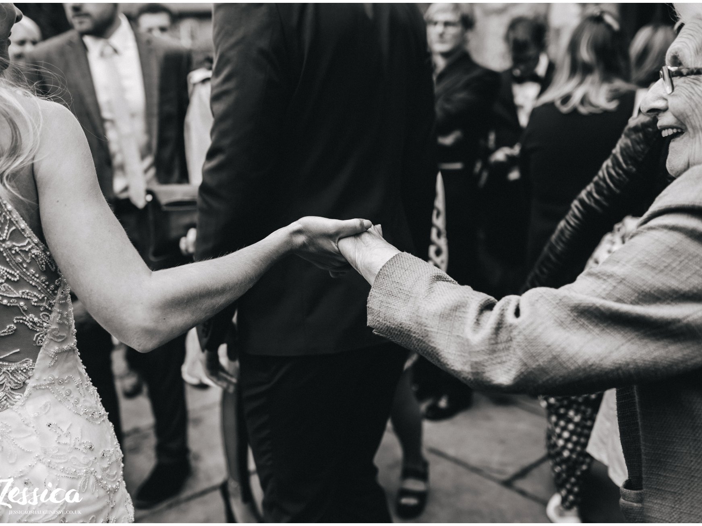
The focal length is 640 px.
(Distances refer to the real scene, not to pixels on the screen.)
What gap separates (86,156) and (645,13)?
26.5 ft

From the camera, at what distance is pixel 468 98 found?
141 inches

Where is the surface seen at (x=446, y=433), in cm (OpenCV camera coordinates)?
(54, 96, 358)

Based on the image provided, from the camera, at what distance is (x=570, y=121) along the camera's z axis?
290 cm

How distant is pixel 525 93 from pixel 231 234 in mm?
3838

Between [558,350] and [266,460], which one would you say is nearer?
[558,350]

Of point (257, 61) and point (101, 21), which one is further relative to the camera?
point (101, 21)

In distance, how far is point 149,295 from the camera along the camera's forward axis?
3.95ft

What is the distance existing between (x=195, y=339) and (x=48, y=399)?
1.28 m

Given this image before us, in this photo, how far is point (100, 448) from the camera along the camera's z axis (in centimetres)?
133

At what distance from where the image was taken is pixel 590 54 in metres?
2.93

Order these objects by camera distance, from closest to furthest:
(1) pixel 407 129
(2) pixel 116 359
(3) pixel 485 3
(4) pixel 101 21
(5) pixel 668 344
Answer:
(5) pixel 668 344, (1) pixel 407 129, (4) pixel 101 21, (2) pixel 116 359, (3) pixel 485 3

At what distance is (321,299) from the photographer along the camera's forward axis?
5.93 feet

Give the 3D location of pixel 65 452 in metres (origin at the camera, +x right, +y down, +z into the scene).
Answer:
(-0.56, 0.37, 1.26)

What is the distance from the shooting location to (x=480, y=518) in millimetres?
2809

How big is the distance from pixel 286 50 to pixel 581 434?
196 centimetres

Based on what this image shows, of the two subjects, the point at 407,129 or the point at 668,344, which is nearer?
the point at 668,344

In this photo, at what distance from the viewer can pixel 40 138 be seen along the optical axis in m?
1.15

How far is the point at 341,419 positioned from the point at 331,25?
3.70ft

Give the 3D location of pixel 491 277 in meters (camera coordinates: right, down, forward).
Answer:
(0.87, 0.09, 3.89)

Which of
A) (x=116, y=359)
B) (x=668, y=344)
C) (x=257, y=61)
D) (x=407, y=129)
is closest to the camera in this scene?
(x=668, y=344)

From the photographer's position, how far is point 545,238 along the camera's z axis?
3.06 metres

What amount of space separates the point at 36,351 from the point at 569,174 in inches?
93.6
